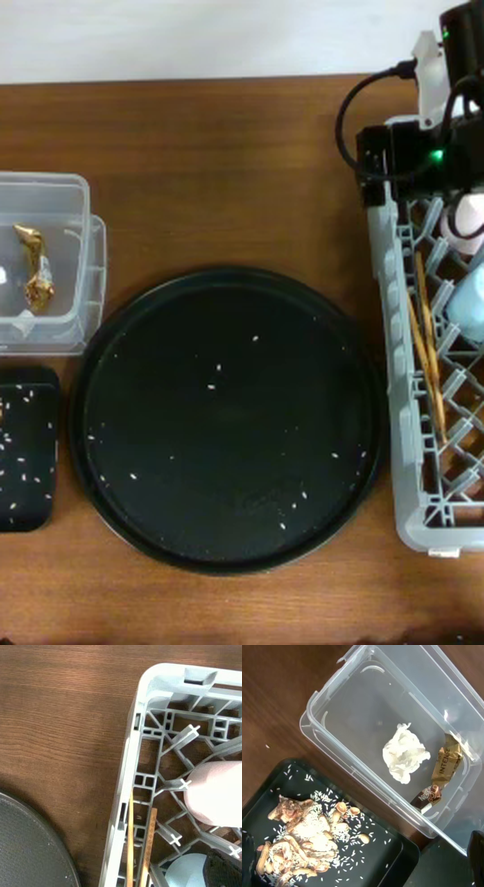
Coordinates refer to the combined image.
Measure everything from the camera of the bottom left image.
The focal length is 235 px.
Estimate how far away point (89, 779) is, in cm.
33.0
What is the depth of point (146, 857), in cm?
28.7
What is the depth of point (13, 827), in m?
0.33
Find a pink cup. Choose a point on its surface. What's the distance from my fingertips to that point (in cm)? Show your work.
Where the fingertips would meet: pixel (86, 859), depth ≈ 9.5 cm
Pink cup: pixel (237, 795), depth ≈ 20.3 cm
Ahead = object depth - fingertip depth = 20.3 - 9.5 = 10.8 cm
Right of the fingertips ≈ 13.1 cm
Down from the fingertips ≈ -1.6 cm
Total distance = √(ahead² + right² + down²) = √(10.8² + 13.1² + (-1.6)²) = 17.1 cm
